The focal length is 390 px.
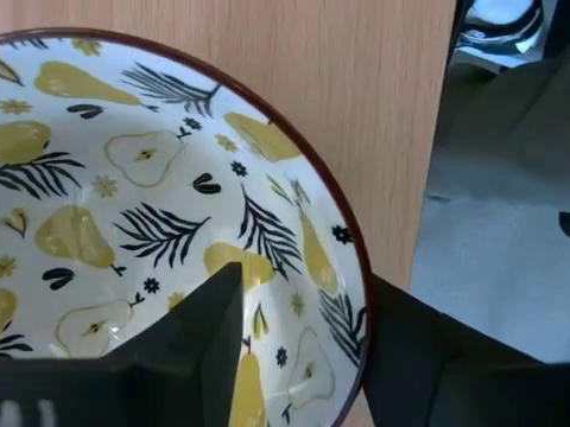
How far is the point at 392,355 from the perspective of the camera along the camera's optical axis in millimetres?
75

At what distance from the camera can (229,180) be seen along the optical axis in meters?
0.11

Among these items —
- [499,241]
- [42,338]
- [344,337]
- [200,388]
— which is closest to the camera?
[200,388]

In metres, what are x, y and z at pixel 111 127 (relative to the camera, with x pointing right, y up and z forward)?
(-0.047, 0.023, 0.102)

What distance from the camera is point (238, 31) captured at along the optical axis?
0.13 meters

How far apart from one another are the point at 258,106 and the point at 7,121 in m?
0.07

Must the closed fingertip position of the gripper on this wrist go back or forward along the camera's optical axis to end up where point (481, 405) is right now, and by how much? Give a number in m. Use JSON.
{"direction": "back", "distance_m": 0.058}

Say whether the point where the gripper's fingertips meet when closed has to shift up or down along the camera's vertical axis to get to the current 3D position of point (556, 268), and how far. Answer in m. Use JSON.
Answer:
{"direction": "down", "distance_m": 0.139}

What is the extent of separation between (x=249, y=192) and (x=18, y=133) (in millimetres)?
63

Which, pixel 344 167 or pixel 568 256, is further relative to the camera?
pixel 568 256

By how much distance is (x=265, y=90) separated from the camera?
0.433ft

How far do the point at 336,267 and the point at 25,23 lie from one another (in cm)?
11.6

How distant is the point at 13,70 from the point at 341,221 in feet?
0.25

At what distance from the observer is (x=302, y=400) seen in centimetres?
9.7

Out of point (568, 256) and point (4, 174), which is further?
point (568, 256)

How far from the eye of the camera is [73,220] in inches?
4.67

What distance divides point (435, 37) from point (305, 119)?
5.2 centimetres

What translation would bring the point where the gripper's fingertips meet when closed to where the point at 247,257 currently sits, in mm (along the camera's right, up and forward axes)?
(-15, 7, 7)

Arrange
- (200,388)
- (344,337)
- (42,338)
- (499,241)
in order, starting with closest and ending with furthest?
(200,388) < (344,337) < (42,338) < (499,241)

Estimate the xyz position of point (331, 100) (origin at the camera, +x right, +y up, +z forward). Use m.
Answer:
(0.016, 0.040, 0.137)

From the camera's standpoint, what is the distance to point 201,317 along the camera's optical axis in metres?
0.07

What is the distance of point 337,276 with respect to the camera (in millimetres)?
87

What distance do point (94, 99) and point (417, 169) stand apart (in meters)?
0.11

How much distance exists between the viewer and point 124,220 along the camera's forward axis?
0.398 ft

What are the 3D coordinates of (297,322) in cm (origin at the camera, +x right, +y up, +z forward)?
(0.3, -2.9, 10.2)

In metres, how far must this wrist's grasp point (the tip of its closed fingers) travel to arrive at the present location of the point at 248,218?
0.02

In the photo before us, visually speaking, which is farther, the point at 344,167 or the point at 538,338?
the point at 538,338
